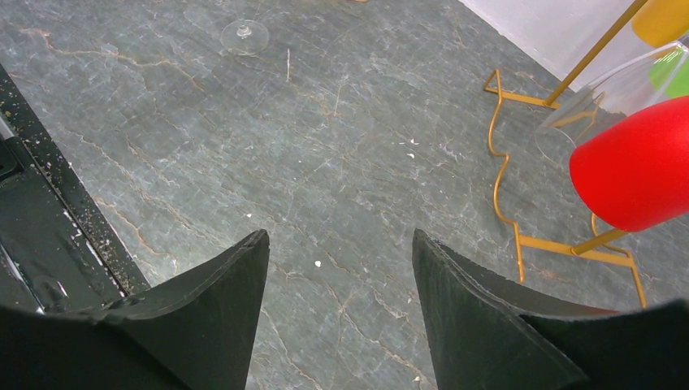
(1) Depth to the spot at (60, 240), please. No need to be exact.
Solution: ~36 cm.
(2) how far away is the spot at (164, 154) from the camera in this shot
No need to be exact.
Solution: ~43 cm.
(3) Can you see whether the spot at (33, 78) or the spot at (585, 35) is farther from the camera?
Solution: The spot at (585, 35).
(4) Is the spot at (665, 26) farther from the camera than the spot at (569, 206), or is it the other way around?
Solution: The spot at (569, 206).
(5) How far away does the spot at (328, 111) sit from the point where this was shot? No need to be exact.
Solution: ~50 cm.
